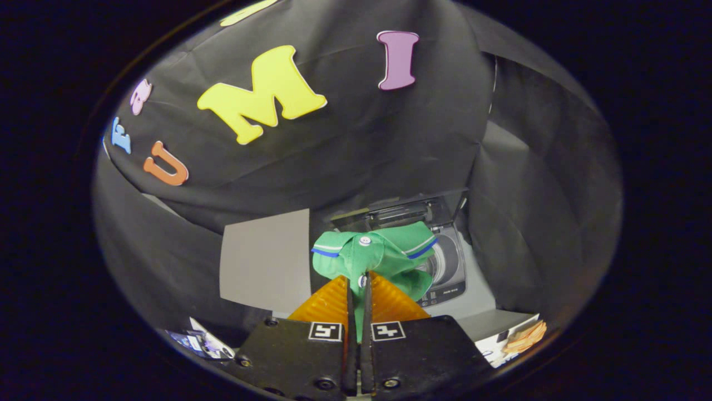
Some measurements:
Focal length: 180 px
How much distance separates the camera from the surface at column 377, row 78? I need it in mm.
416 mm
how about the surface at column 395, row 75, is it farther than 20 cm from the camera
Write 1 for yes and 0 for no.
1
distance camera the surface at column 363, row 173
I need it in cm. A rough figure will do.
91 cm
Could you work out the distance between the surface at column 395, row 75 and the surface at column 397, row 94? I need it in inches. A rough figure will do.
4 in
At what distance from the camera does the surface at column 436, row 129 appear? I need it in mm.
662 mm
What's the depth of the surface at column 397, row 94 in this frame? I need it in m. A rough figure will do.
0.49 m
